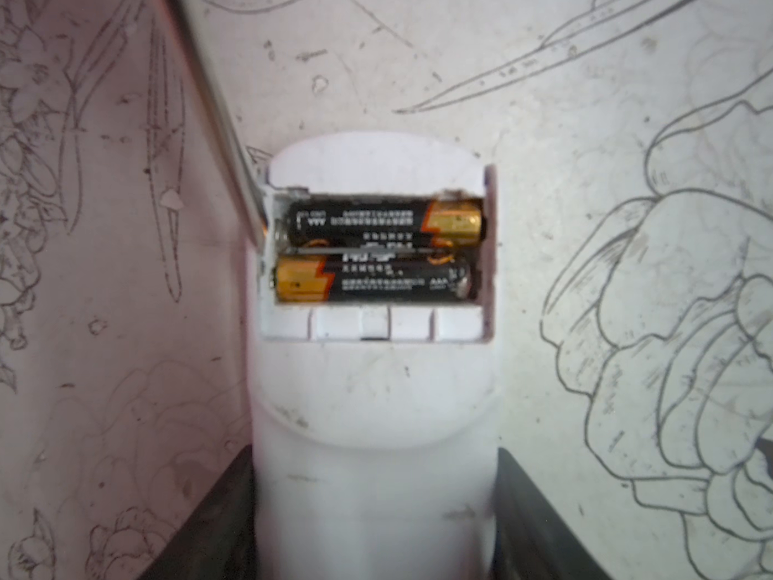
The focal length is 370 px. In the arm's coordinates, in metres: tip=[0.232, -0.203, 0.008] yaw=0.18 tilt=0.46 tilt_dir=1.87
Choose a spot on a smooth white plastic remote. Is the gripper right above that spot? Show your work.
Smooth white plastic remote: at (374, 382)
Where the gripper would land: (370, 474)
Gap right in the picture ~ 0.001 m
Gap up in the picture ~ 0.027 m
Picture right, in the arm's axes = (cos(yaw), sin(yaw)) = (cos(0.18), sin(0.18)) = (0.984, 0.179)
Picture up, in the arm's axes = (-sin(yaw), cos(yaw)) = (-0.179, 0.984)
Move = gap right * picture right + gap up * picture up = 0.001 * (0.984, 0.179) + 0.027 * (-0.179, 0.984) = (-0.004, 0.027) m
New position = tip + move = (0.232, -0.203) + (-0.004, 0.027) = (0.228, -0.176) m
Length of the move = sqrt((-0.004)**2 + 0.027**2) = 0.027 m
Lined up (within 0.02 m)? 0.027 >= 0.02, so no
